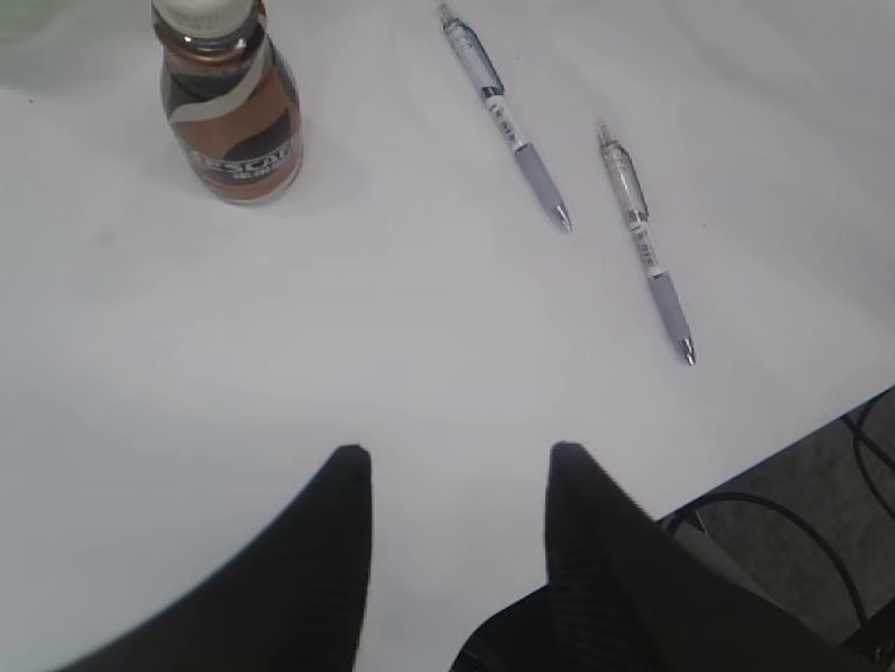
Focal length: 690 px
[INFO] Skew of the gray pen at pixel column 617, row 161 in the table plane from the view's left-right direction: 70 degrees
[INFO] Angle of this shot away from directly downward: 12 degrees
